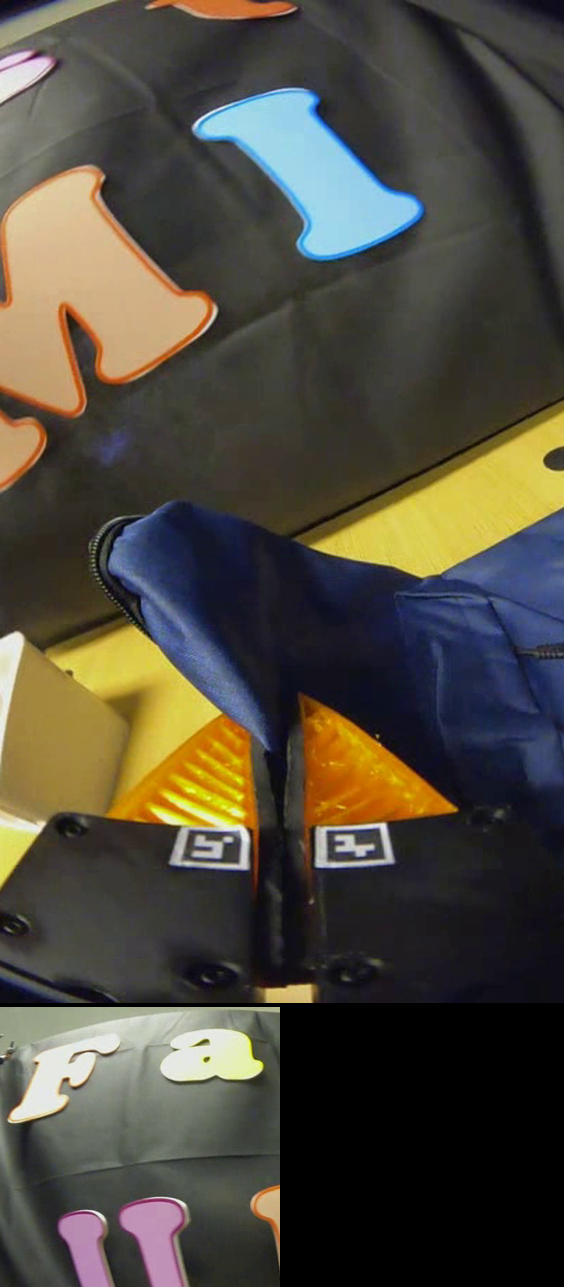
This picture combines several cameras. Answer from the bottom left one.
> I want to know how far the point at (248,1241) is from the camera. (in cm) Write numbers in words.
Thirty-eight centimetres.
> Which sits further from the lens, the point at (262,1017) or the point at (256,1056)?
The point at (262,1017).
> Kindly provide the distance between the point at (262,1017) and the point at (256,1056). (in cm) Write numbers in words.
Twenty-six centimetres.
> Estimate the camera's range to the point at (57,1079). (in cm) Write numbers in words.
Seventy-three centimetres.
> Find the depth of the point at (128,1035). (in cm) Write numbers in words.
Seventy-seven centimetres.
